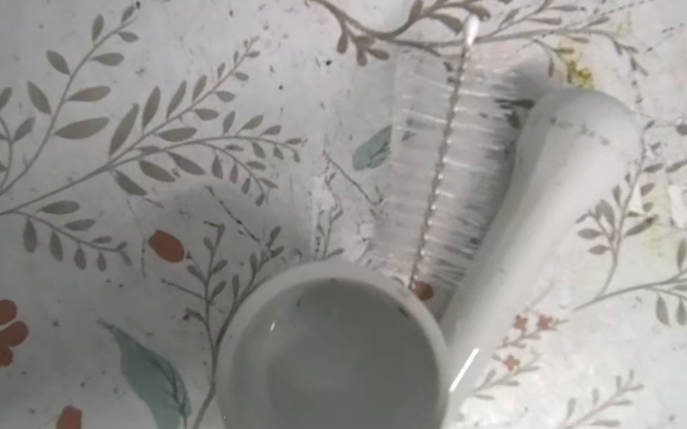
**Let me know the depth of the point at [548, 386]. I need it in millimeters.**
Estimated at 160mm.

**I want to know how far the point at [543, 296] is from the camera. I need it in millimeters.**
The camera is 159mm from the point at [543, 296].

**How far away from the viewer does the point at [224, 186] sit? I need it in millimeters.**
Its depth is about 143mm.

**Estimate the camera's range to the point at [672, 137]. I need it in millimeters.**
Roughly 164mm.

